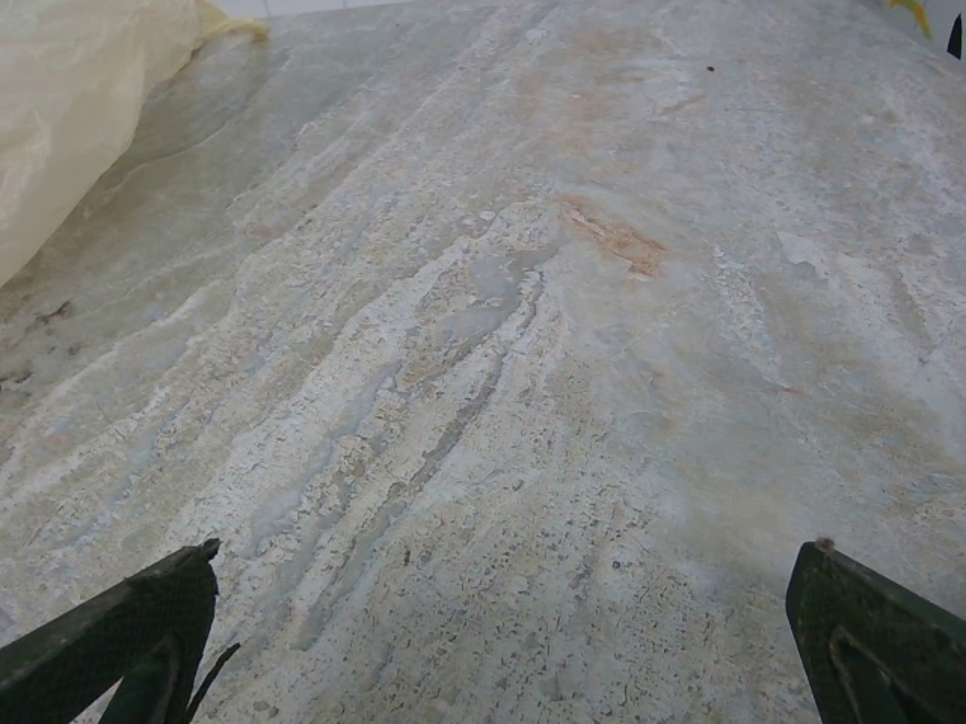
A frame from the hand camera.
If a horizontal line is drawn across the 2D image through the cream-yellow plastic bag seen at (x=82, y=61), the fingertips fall below it.
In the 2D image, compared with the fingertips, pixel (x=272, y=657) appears lower.
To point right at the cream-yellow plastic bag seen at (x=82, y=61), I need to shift 155 mm to the left and 79 mm up.
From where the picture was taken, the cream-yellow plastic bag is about 216 mm away.
